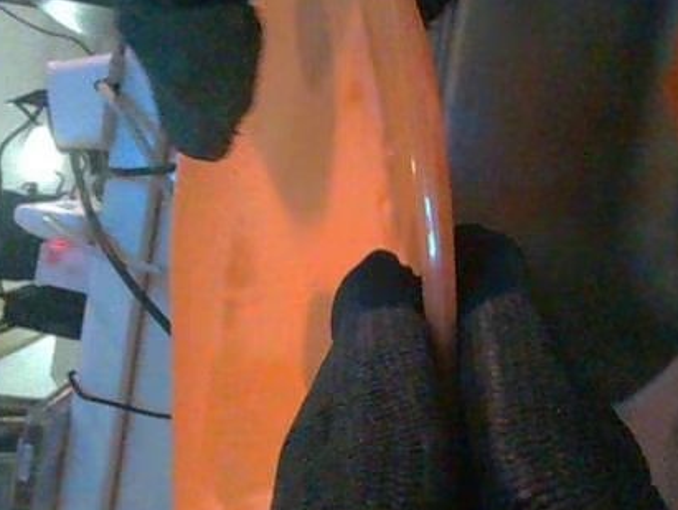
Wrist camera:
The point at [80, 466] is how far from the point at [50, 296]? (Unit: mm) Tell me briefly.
They're about 148 millimeters apart.
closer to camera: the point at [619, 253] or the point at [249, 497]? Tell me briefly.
Pretty sure it's the point at [249, 497].
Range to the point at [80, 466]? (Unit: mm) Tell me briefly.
Close to 540 millimeters.
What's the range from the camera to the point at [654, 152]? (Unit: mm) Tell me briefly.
I'd estimate 480 millimeters.
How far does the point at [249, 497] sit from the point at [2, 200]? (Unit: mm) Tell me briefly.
Around 440 millimeters.
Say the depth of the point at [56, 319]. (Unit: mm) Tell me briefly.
It's 591 millimeters away.
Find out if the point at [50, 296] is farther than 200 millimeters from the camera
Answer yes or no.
Yes
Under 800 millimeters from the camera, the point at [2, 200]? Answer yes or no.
Yes
